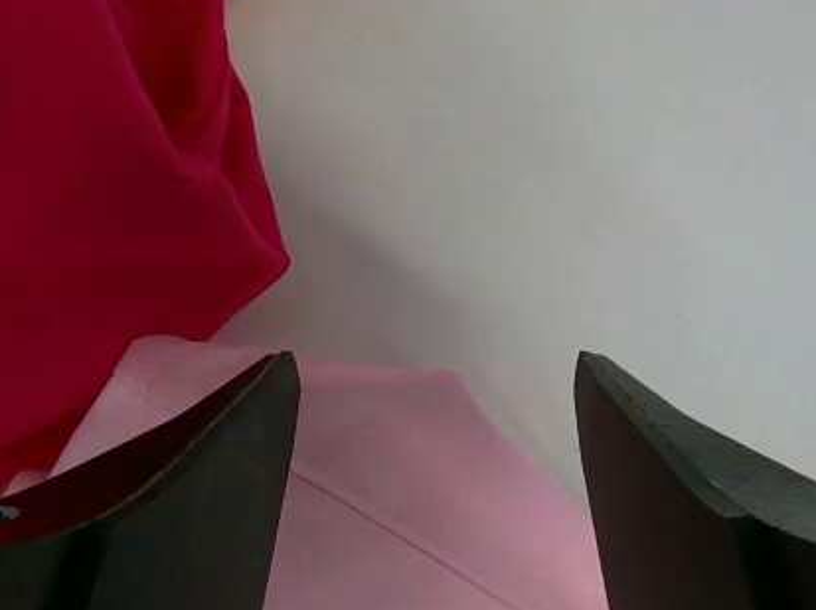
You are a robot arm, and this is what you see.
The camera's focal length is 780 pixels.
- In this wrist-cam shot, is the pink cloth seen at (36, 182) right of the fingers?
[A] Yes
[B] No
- B
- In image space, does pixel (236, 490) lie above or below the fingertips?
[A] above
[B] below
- B
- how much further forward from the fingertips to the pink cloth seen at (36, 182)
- 0.9in
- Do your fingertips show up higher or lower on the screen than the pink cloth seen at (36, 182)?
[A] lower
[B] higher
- A
